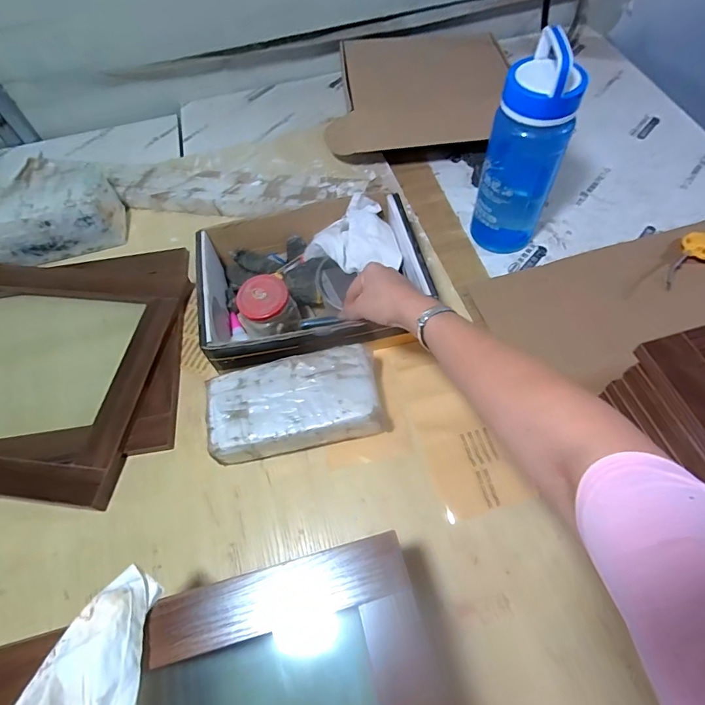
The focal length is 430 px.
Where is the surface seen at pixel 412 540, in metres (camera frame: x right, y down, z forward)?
(0.067, 0.212, 0.484)

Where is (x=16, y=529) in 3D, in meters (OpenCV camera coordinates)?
(-0.409, 0.215, 0.522)

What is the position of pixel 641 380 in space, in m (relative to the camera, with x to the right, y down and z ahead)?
(0.281, 0.027, 0.417)

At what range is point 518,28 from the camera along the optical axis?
3.295ft

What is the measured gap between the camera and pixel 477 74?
0.832 metres

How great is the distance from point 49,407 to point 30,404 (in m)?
0.031

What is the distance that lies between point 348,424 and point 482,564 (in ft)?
0.688

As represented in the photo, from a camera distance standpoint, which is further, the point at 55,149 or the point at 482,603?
the point at 55,149

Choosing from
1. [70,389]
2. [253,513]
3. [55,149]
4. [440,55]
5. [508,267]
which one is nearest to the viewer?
[253,513]

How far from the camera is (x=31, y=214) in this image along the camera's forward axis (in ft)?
2.185

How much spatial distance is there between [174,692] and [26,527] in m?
0.308

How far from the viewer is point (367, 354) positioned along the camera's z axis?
0.545 m

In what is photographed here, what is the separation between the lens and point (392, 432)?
1.801 feet

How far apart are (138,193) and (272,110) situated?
1.255 feet

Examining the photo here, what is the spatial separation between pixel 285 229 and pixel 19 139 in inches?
29.82

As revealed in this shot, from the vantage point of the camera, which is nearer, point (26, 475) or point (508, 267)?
point (26, 475)

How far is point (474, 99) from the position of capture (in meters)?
0.834

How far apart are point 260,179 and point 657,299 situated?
0.689m

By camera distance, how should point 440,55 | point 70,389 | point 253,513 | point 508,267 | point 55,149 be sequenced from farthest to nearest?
point 55,149 > point 440,55 > point 508,267 > point 70,389 > point 253,513

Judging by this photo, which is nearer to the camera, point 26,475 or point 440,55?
point 26,475

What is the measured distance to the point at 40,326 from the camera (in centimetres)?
67.3

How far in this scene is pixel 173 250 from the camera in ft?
2.396

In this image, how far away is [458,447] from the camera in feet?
1.728
